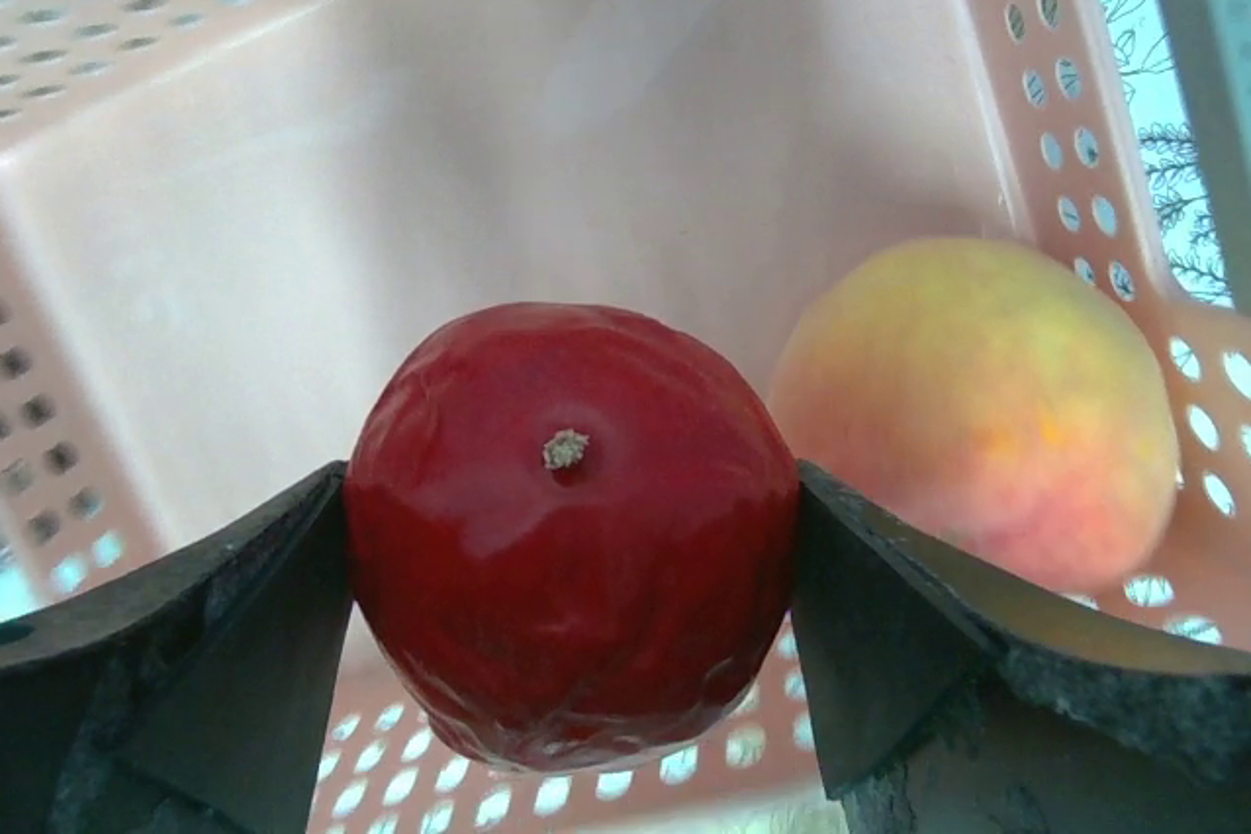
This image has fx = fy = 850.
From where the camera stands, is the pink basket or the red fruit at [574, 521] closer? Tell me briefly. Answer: The closer one is the red fruit.
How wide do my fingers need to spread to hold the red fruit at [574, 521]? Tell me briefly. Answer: Probably around 6.4 cm.
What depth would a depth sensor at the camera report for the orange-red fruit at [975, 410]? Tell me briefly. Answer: About 15.2 cm from the camera.
